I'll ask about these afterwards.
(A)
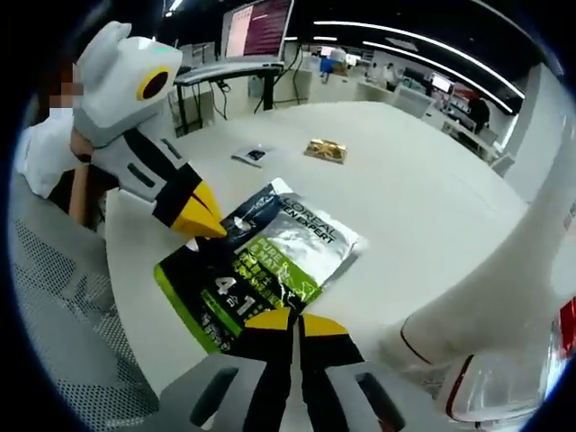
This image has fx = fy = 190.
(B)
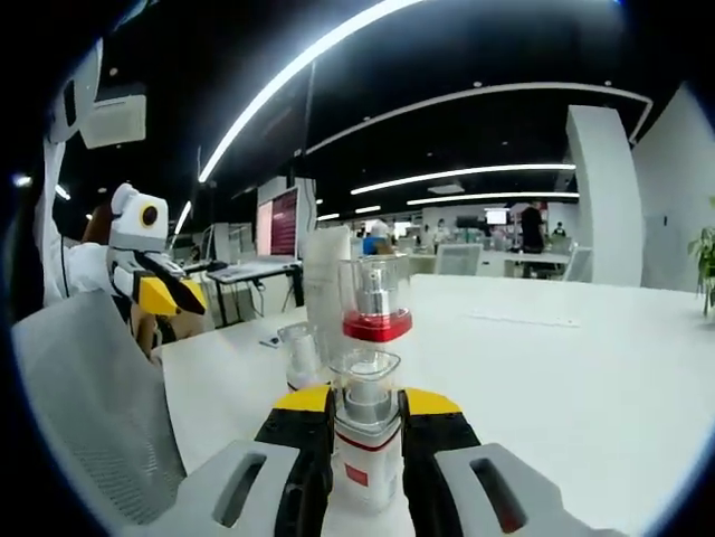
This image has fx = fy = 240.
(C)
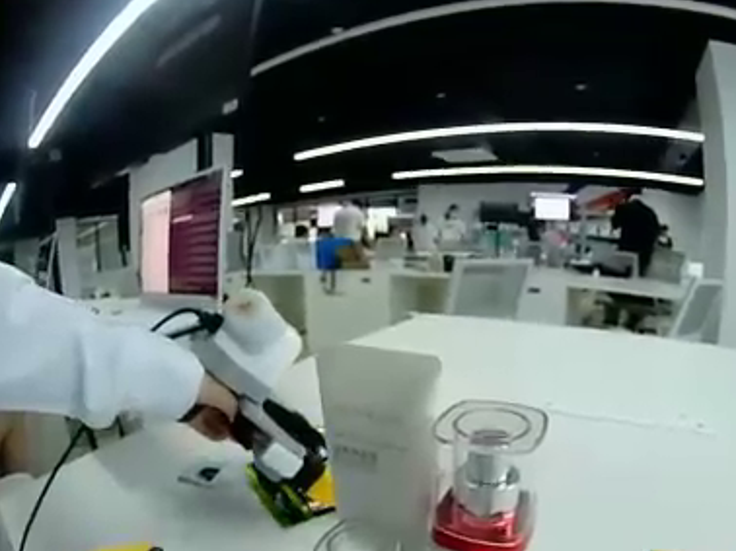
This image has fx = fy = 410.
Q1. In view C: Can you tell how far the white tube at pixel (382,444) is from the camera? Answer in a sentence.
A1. The z-distance from the camera to the white tube at pixel (382,444) is 151 millimetres.

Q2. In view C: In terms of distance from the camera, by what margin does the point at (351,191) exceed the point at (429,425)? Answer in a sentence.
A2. The range offset of the point at (351,191) beyond the point at (429,425) is 5310 millimetres.

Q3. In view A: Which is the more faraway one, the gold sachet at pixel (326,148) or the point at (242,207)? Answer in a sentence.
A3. Comparing the point at (242,207) and the gold sachet at pixel (326,148), the more distant object is the gold sachet at pixel (326,148).

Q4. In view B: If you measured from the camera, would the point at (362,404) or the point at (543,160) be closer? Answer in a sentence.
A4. Looking at the point at (362,404) and the point at (543,160), the camera sits closer to the point at (362,404).

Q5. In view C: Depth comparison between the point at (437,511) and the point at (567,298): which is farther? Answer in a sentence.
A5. Between the point at (437,511) and the point at (567,298), the greater distance from the camera belongs to the point at (567,298).

